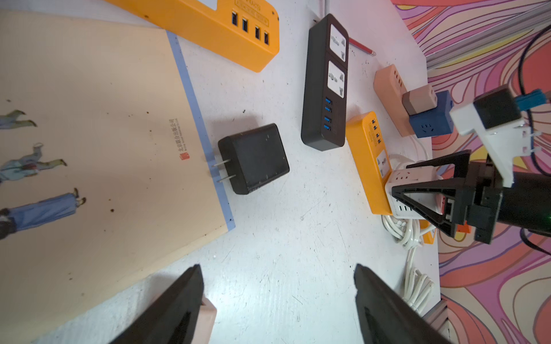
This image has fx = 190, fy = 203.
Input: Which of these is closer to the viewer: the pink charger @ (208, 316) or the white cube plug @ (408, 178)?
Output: The pink charger.
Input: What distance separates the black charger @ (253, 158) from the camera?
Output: ~0.164 m.
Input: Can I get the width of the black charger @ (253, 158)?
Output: ~0.055 m.
